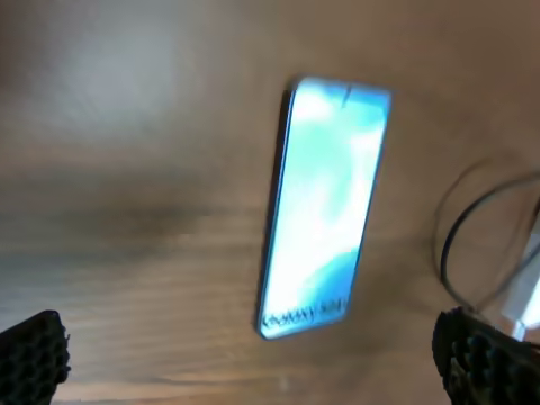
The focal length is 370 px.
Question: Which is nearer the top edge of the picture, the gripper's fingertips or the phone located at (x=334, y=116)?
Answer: The phone located at (x=334, y=116).

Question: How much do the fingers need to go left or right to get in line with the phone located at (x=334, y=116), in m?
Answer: Right: 0.053 m.

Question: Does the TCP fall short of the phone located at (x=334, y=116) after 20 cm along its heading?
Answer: No.

